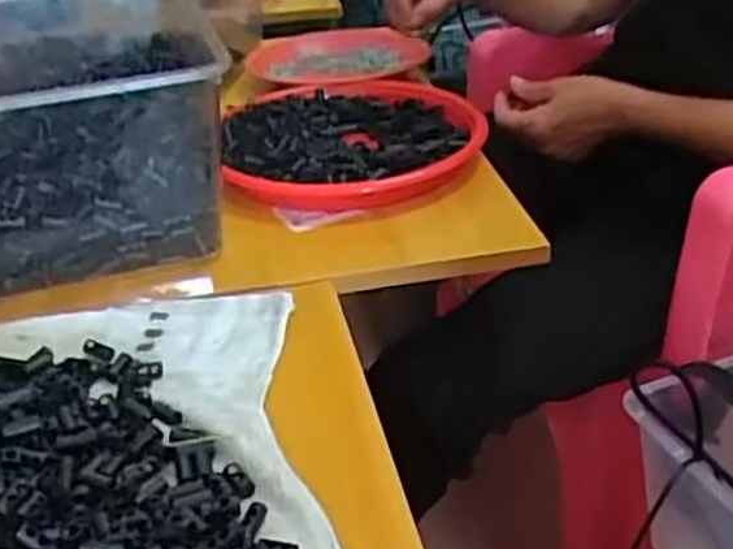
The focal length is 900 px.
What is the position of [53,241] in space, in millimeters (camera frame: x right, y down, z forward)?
(-203, -22, 593)

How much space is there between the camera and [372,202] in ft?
2.246

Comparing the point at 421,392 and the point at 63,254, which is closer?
the point at 63,254

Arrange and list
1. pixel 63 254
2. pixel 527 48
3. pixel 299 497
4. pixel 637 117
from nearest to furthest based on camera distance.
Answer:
pixel 299 497
pixel 63 254
pixel 637 117
pixel 527 48

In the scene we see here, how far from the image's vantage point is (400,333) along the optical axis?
2.438 ft

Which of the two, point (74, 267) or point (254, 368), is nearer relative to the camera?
point (254, 368)

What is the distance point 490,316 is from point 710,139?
0.846 feet

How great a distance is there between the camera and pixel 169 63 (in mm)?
769

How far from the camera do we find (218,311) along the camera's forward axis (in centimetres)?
57.6

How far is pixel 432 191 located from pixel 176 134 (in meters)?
0.196

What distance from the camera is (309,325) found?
0.638 meters

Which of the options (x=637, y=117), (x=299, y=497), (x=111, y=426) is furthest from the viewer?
(x=637, y=117)

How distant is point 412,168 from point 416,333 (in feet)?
0.424

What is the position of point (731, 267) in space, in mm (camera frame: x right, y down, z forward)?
(290, -6, 713)

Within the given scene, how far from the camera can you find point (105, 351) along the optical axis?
540 mm

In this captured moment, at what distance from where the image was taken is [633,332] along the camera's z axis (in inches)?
28.93

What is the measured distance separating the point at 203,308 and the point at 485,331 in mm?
249

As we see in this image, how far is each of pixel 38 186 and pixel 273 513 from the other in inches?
11.23

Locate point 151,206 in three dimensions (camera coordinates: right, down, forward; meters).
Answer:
(-0.143, -0.046, 0.604)

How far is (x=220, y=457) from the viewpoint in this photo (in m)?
0.453

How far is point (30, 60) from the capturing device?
3.028 ft

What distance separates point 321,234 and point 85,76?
29.1 centimetres

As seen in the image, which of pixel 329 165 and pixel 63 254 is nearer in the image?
pixel 63 254
